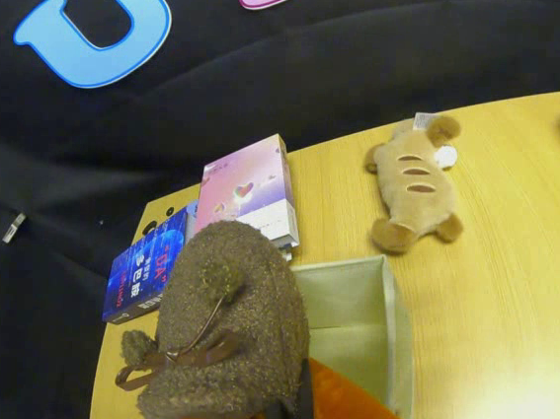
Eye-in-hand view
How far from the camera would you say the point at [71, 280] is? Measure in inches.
33.5 inches
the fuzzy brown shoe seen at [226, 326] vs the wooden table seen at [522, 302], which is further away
the wooden table
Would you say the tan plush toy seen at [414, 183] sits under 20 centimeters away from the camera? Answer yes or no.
no
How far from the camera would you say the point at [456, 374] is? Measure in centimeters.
26.6 centimeters
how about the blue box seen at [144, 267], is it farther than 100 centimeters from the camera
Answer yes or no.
no
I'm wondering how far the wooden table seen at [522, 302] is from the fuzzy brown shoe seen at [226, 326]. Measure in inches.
13.6 inches
